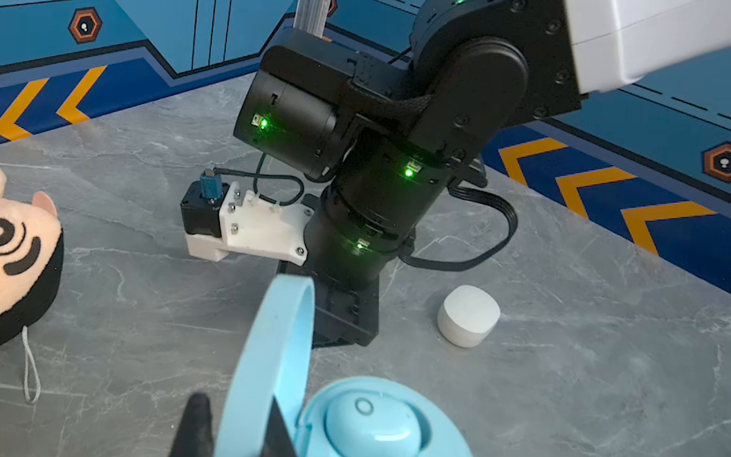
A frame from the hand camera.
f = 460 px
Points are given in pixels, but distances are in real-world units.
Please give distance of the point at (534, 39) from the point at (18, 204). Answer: Looks like 0.338 meters.
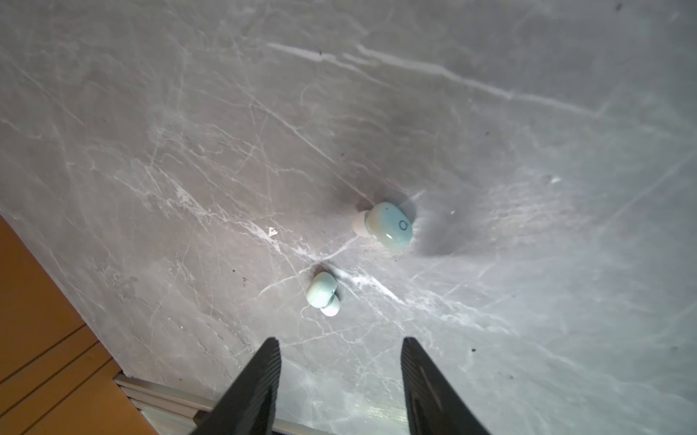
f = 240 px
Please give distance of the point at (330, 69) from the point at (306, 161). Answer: Looks like 0.040 meters.
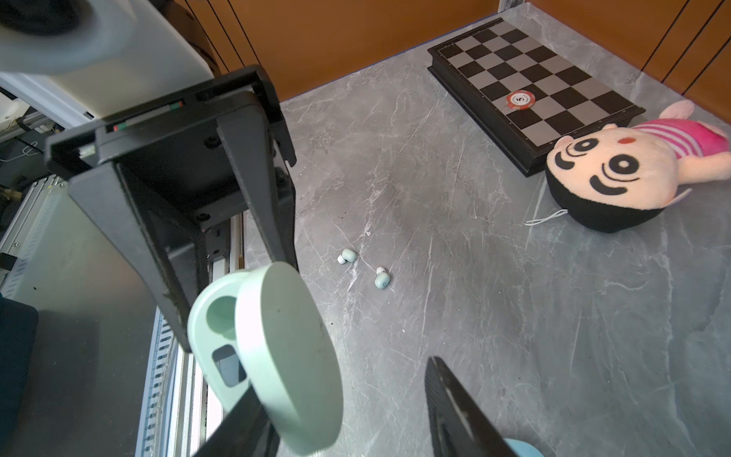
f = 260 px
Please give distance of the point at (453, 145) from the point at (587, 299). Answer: Looks like 0.264 meters.
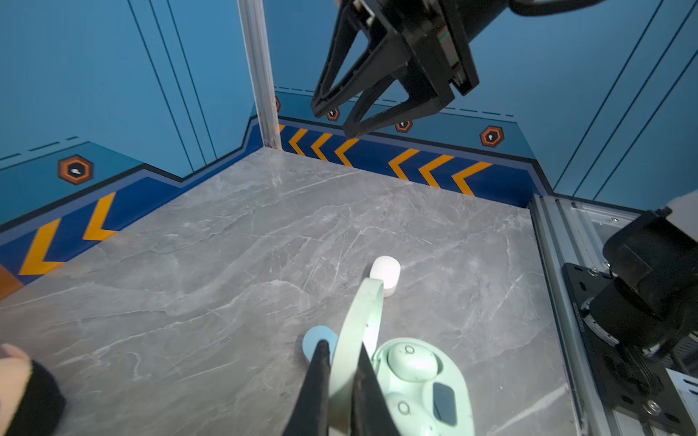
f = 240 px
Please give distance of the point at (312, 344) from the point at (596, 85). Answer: Looks like 0.615 meters.
